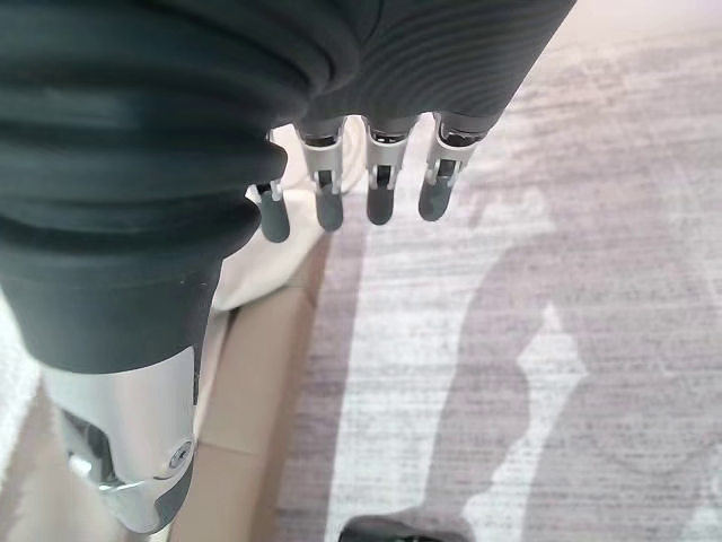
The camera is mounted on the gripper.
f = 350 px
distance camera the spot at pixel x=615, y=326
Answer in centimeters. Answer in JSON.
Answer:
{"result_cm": 66.8}
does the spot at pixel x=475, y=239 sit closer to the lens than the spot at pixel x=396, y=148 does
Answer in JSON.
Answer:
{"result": false}
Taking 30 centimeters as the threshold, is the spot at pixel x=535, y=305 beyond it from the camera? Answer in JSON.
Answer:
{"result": true}
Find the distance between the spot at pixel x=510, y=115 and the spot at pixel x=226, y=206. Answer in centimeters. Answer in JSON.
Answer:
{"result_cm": 114.2}
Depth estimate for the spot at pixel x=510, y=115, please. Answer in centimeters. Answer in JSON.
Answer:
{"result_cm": 98.8}
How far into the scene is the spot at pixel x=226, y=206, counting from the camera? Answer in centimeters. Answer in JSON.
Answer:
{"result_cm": 6.5}
